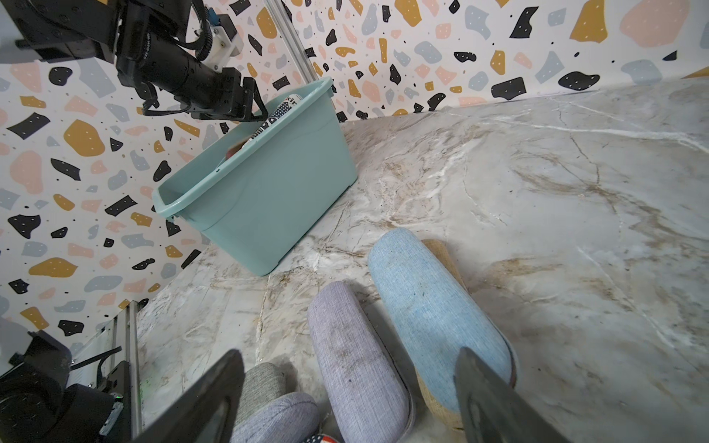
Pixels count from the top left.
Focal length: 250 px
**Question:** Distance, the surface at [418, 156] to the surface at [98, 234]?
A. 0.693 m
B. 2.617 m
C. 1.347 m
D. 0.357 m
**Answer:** A.

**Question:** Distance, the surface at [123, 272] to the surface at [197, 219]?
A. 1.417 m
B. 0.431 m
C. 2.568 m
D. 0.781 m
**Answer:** B.

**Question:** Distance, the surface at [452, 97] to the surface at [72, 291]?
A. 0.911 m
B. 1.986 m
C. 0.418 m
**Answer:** A.

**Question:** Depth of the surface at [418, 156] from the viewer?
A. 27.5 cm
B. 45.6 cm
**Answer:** B.

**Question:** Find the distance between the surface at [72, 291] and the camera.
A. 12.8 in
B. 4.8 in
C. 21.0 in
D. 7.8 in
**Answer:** C.

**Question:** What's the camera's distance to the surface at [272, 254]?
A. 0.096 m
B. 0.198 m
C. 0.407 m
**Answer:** C.

